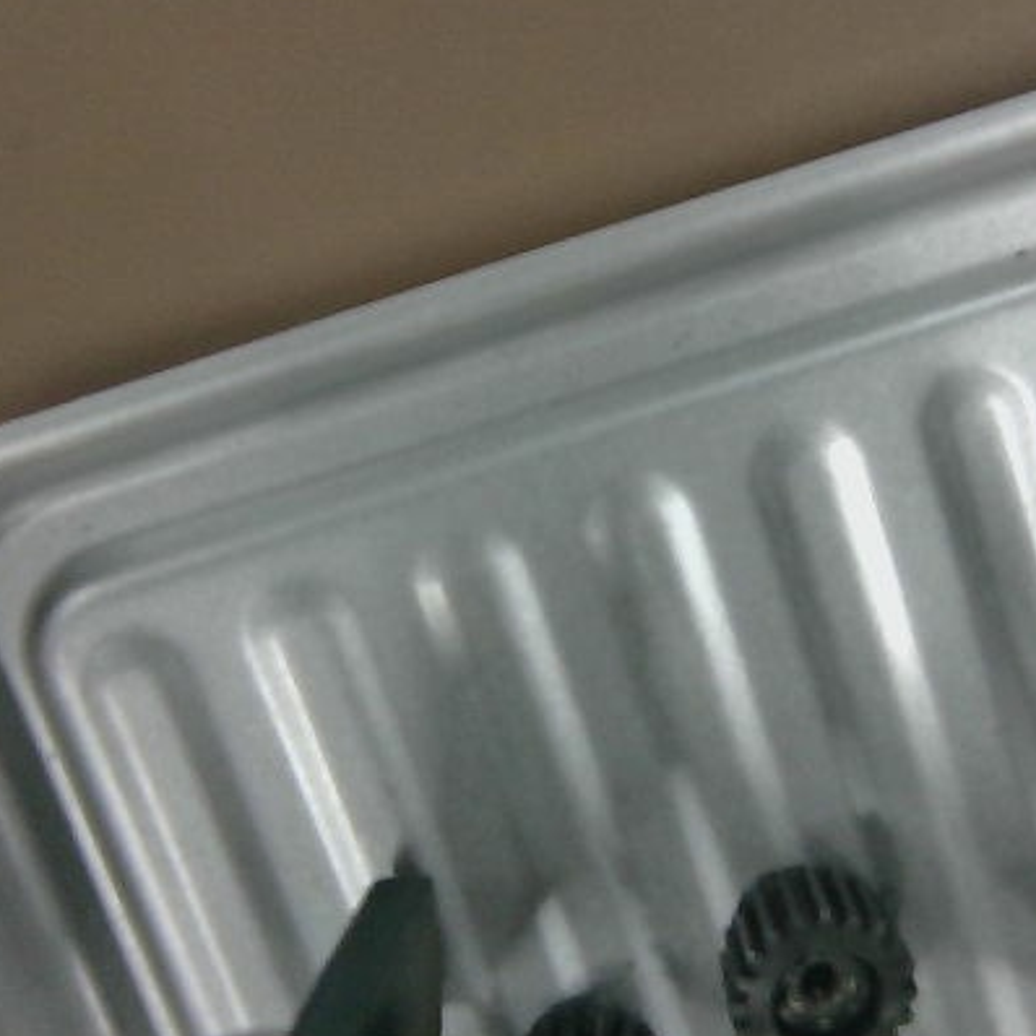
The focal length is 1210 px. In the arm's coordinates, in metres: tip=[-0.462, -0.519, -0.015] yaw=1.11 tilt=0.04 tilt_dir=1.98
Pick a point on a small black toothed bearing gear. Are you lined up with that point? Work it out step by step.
Small black toothed bearing gear: pixel (821, 967)
Going straight down, the gripper lands at: (784, 901)
Offset right in the picture ≈ 0.003 m
Offset up in the picture ≈ 0.001 m
Picture right, in the arm's axes = (cos(yaw), sin(yaw)) = (cos(1.11), sin(1.11)) = (0.445, 0.896)
Picture up, in the arm's axes = (-sin(yaw), cos(yaw)) = (-0.896, 0.445)
Move = offset right × picture right + offset up × picture up = 0.003 × (0.445, 0.896) + 0.001 × (-0.896, 0.445) = (0.000, 0.003) m
New position = tip + move = (-0.462, -0.519) + (0.000, 0.003) = (-0.462, -0.516) m
Distance to move = √(0.000² + 0.003²) = 0.003 m
Lined up (within 0.02 m)? 0.003 < 0.02, so yes
